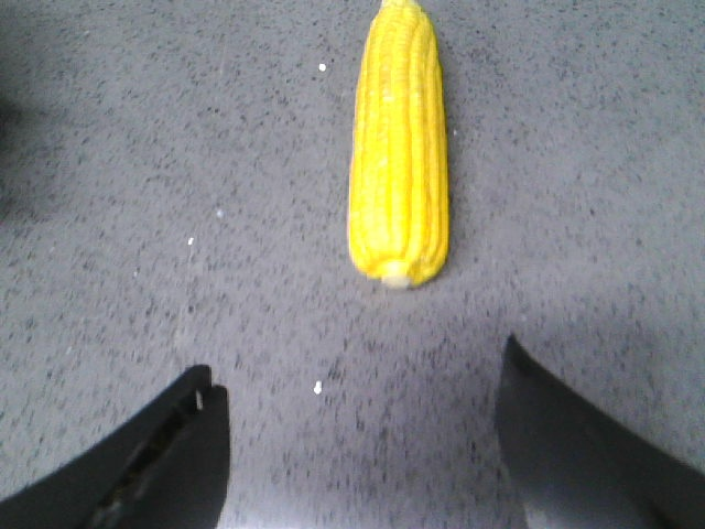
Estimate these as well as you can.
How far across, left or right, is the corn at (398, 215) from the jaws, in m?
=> Right 0.018 meters
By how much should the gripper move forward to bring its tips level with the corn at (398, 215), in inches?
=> 5.5 inches
